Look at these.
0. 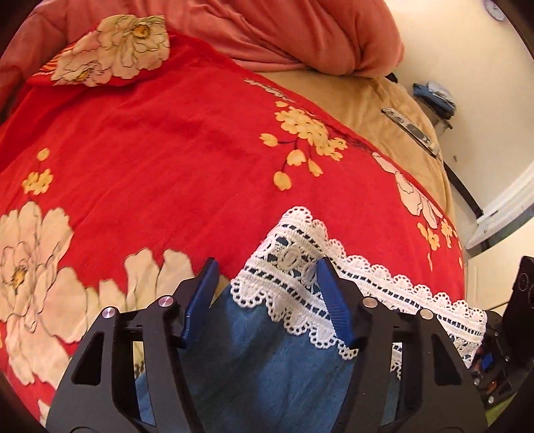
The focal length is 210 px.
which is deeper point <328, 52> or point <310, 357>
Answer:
That's point <328, 52>.
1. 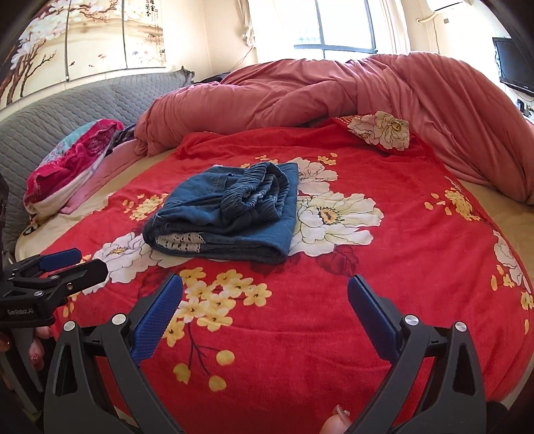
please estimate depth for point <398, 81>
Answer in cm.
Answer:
Point <398, 81> sits about 39.0cm away.
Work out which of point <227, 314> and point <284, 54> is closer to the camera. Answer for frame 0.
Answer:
Point <227, 314> is closest.
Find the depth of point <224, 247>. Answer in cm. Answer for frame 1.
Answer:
About 21.0cm from the camera.
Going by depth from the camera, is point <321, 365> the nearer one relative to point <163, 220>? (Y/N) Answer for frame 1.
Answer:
Y
